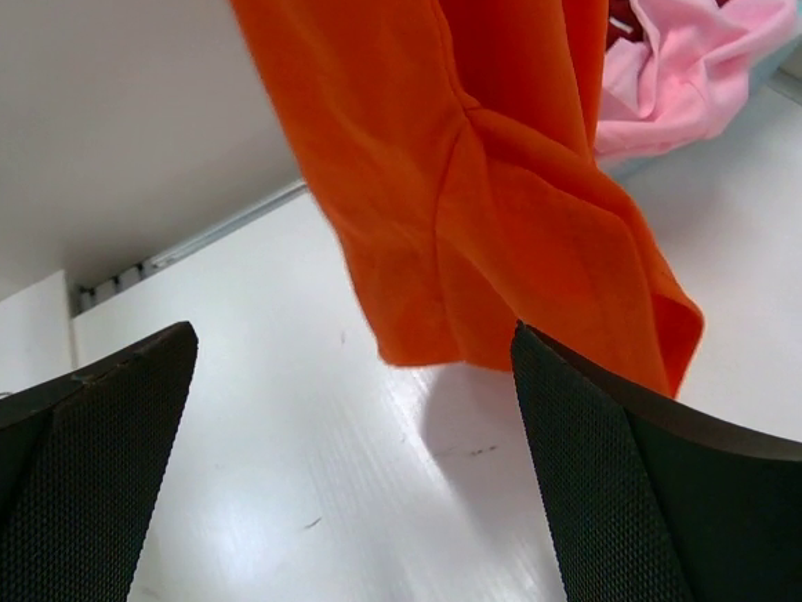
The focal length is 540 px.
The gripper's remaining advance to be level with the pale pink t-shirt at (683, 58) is 9.8 inches.
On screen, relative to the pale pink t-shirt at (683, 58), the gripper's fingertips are lower.
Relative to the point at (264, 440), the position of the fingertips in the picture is higher.
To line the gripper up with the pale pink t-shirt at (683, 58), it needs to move 8.2 inches to the right.
